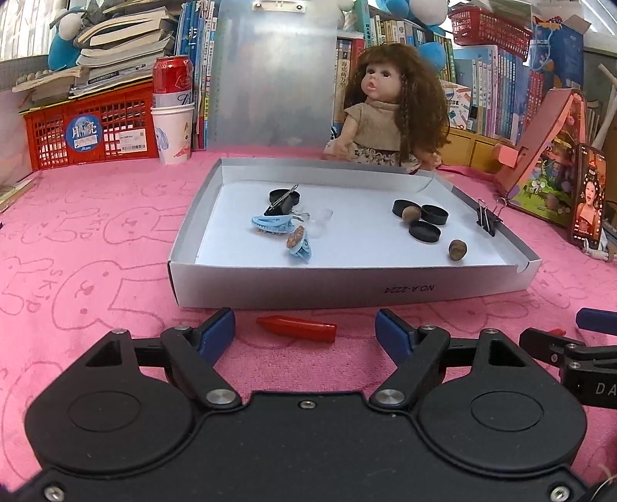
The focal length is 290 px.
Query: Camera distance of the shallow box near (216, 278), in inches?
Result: Maybe 6.3 in.
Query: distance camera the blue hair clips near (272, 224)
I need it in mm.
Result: About 251 mm from the camera.
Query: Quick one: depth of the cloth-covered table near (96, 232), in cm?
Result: About 23.6 cm from the camera.
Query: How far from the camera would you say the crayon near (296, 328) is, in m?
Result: Maybe 0.159 m.
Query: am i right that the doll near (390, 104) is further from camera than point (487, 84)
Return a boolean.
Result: false
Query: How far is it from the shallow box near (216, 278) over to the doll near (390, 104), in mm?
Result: Approximately 390 mm.
